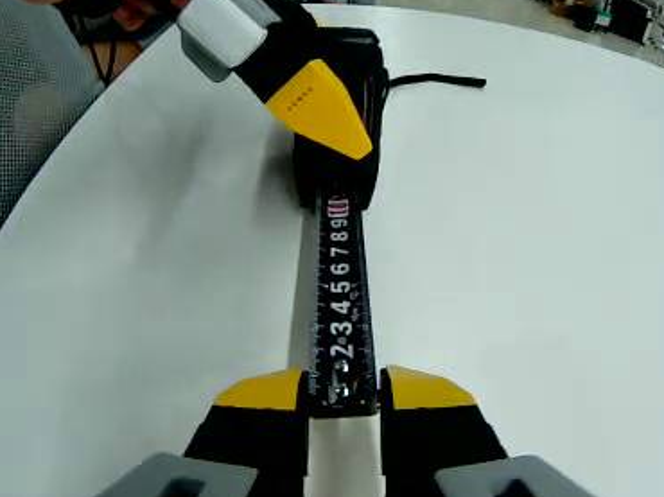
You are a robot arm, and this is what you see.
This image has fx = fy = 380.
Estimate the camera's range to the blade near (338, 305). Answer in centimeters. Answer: 14.0 cm from the camera.
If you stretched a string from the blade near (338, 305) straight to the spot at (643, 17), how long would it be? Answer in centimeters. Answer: Approximately 513.1 cm.
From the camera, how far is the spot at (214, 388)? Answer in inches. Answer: 5.8 in.
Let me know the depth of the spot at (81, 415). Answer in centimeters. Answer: Maybe 13.0 cm.
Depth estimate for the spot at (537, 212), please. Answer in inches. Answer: It's 8.5 in away.
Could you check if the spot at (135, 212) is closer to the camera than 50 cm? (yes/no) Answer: yes
